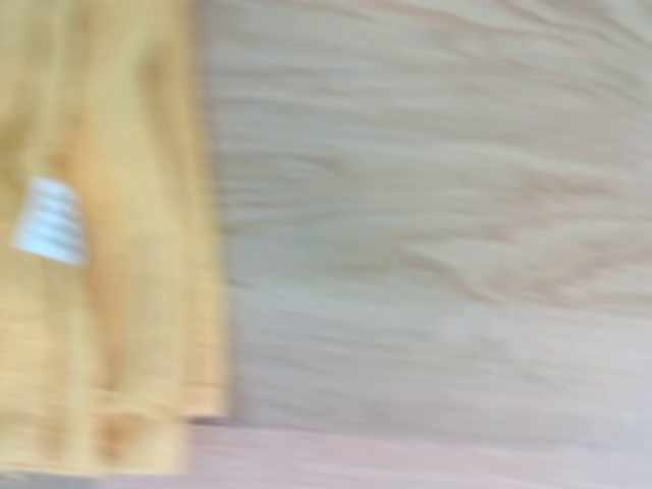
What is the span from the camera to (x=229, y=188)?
0.260 metres

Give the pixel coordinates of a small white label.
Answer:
(47,219)
